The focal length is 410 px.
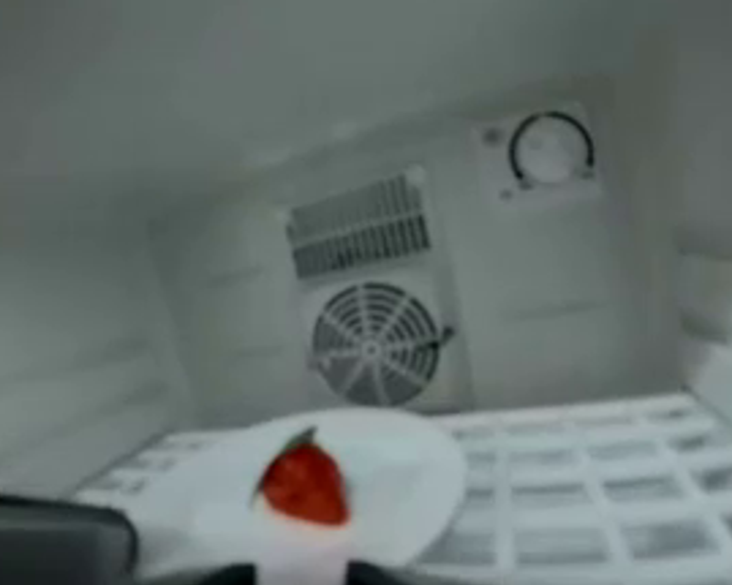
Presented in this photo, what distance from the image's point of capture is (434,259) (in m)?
0.245

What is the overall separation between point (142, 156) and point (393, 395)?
0.198 metres

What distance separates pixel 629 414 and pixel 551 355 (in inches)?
2.28

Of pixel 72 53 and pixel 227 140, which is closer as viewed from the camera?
pixel 72 53

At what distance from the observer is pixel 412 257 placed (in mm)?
248

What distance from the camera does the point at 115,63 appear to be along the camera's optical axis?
117 mm

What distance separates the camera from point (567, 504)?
13.1 centimetres

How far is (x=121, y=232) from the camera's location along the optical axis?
27.4cm

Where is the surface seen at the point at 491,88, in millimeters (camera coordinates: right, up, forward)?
(68, 110, 217)

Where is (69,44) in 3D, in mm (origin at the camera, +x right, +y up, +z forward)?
(-84, 80, 99)

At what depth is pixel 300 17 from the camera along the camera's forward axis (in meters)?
0.129

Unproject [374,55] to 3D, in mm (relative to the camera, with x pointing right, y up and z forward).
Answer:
(6, 99, 167)

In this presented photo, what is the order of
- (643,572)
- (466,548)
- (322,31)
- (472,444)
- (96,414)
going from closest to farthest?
(643,572) → (466,548) → (322,31) → (472,444) → (96,414)

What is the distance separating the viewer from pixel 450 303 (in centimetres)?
24.5

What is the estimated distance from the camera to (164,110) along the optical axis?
0.160 meters

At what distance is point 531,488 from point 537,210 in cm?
14.7

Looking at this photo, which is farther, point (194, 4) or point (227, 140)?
point (227, 140)

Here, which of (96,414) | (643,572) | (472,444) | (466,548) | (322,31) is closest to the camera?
(643,572)

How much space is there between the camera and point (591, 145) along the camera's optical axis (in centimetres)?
21.4

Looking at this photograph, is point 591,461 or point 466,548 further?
point 591,461

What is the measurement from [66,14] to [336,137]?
0.554 feet

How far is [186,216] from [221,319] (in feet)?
0.265

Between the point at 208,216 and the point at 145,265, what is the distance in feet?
0.219
